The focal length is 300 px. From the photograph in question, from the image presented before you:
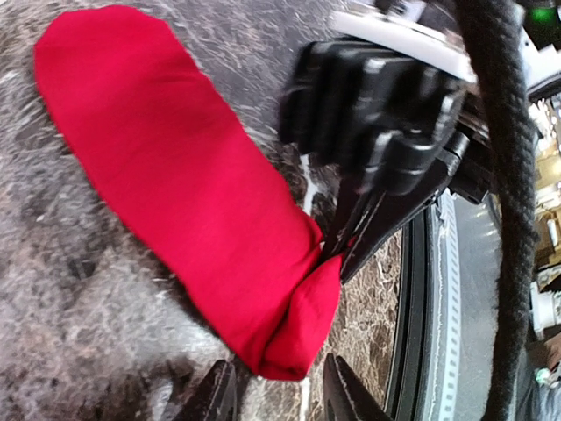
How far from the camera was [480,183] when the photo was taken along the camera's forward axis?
0.408ft

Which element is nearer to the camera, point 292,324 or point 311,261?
point 292,324

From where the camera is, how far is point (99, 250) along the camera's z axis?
92mm

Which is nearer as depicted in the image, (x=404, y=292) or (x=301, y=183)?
(x=301, y=183)

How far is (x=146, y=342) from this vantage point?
3.60 inches

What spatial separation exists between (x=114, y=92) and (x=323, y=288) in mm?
125

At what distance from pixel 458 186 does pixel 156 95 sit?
0.154 meters

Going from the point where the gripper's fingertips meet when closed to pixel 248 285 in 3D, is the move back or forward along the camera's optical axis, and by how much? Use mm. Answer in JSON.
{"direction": "forward", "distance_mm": 28}

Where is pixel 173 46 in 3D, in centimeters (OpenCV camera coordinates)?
(-5.1, -8.6, 13.4)

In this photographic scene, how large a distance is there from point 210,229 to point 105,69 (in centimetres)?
8.5

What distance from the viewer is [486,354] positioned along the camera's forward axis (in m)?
0.288

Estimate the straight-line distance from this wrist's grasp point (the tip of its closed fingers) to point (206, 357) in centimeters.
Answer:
3.0

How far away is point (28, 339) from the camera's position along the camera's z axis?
0.066 m

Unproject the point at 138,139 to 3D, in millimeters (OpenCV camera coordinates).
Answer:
(-54, -29, 110)

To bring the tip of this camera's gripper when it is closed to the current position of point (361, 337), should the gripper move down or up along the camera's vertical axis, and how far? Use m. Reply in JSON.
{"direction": "down", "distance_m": 0.021}

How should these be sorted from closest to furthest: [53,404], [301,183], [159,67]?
[53,404] < [159,67] < [301,183]

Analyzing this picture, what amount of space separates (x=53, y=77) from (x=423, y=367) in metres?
0.288

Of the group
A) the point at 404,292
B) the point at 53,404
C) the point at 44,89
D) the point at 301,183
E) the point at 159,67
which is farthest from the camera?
the point at 404,292

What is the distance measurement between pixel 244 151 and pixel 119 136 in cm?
5.7

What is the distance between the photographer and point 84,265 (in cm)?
8.7

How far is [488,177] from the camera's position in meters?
0.112

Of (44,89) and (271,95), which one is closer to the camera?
(44,89)

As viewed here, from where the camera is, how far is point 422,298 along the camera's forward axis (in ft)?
0.713

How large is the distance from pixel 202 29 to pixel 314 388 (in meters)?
0.213

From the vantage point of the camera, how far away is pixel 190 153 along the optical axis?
0.395ft

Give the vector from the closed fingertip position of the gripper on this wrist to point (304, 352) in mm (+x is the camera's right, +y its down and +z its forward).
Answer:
(10, 3, 18)

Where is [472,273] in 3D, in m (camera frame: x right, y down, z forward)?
(0.252, 0.078, 0.319)
